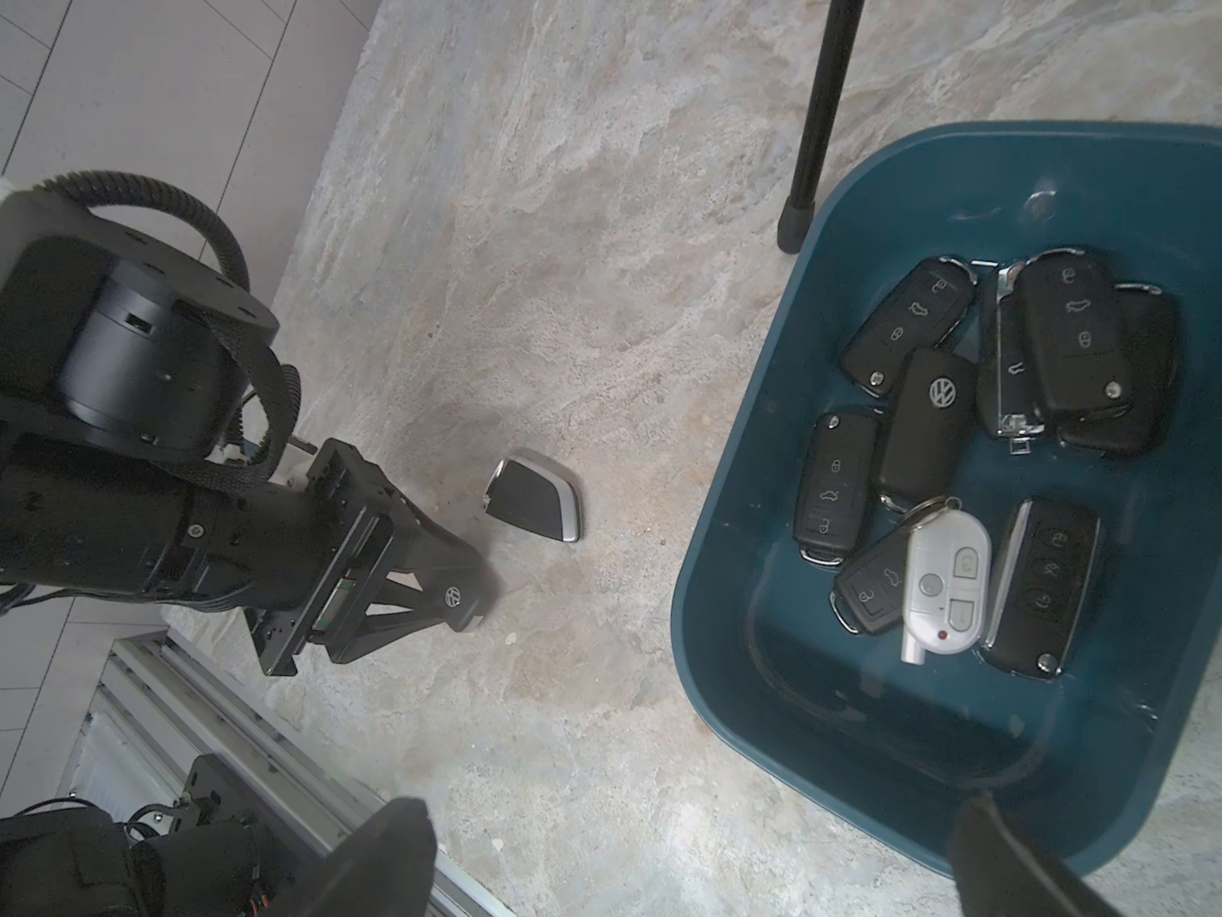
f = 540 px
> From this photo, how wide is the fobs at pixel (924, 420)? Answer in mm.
34 millimetres
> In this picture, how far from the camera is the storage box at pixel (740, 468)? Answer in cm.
24.1 centimetres
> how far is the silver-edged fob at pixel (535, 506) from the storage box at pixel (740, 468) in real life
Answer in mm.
158 millimetres
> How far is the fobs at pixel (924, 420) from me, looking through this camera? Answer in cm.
24.5 centimetres
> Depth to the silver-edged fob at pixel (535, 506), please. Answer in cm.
34.3 centimetres
